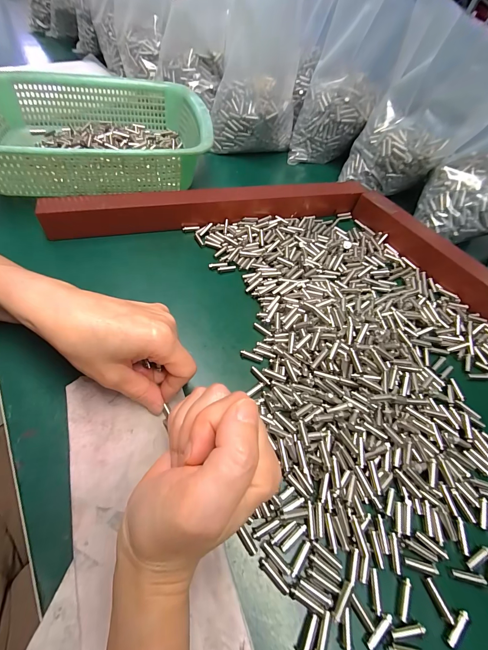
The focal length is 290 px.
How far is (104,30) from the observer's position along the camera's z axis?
0.512m

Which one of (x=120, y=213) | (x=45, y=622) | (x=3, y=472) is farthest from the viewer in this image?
(x=3, y=472)

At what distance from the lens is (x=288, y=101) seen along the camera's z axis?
412mm

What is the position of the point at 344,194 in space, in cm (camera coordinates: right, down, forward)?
(13.2, -17.9, 38.4)

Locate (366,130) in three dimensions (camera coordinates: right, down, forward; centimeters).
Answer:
(17.4, -28.3, 40.3)

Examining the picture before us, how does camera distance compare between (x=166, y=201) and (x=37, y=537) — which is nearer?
(x=37, y=537)

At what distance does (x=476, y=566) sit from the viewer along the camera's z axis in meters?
0.213

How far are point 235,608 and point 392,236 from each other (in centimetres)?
39.2

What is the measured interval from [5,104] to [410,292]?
0.585 metres

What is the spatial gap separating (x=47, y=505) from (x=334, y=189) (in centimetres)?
42.9

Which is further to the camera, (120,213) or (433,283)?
(433,283)

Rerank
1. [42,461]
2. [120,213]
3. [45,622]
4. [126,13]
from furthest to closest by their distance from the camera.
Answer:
[126,13] > [120,213] > [42,461] > [45,622]

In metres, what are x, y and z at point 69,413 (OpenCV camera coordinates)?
(-0.135, 0.065, 0.221)

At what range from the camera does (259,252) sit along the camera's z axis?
34.1cm

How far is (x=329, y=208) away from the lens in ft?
1.310

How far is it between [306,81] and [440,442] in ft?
1.800

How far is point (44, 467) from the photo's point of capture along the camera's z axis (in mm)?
205

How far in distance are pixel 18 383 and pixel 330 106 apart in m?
0.512

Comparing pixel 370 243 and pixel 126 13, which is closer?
pixel 370 243

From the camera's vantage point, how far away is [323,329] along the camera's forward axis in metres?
0.269

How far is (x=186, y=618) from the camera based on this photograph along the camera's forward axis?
5.45 inches

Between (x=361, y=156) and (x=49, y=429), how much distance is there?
490 mm

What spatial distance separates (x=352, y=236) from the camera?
0.377 m
